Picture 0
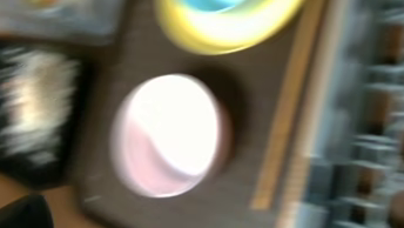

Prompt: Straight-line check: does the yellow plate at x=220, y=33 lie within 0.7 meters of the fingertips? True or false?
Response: true

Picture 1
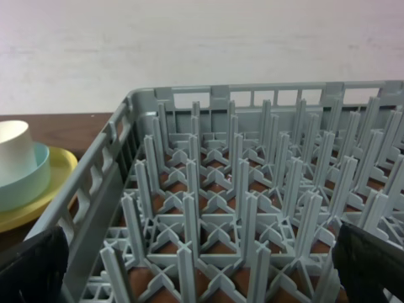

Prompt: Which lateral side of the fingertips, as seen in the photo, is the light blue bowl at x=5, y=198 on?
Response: left

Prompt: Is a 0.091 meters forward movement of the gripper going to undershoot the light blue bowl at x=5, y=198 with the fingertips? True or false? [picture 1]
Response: true

